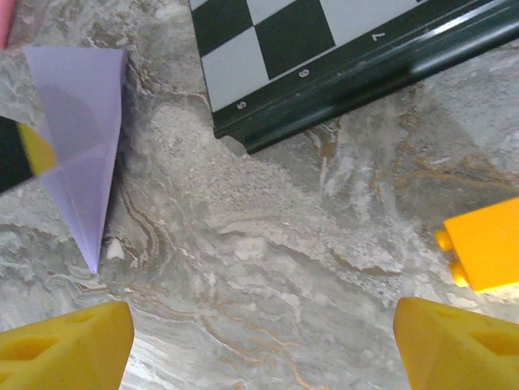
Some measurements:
what sideways move puts the gripper in line with the board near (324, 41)? A rough figure will do.
Right by 3 centimetres
Estimate depth: the board. A rough figure will do.
16 centimetres
Distance of the plane from the lens? A rough figure will do.
29 centimetres
